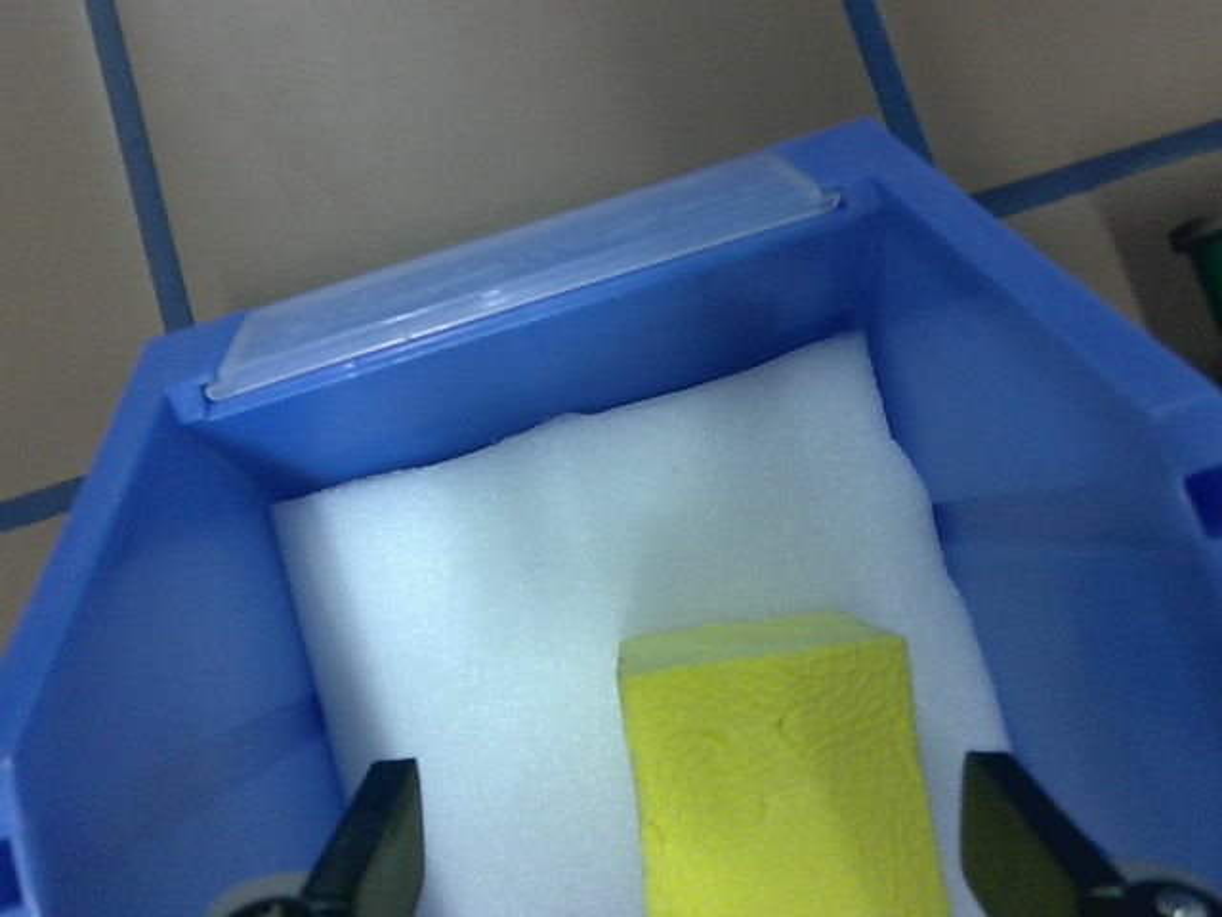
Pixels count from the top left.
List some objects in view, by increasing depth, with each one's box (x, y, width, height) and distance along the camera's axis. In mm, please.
1. blue plastic bin: [0, 122, 1222, 795]; 172 mm
2. yellow foam block: [619, 613, 330, 304]; 175 mm
3. white foam sheet: [275, 336, 731, 581]; 241 mm

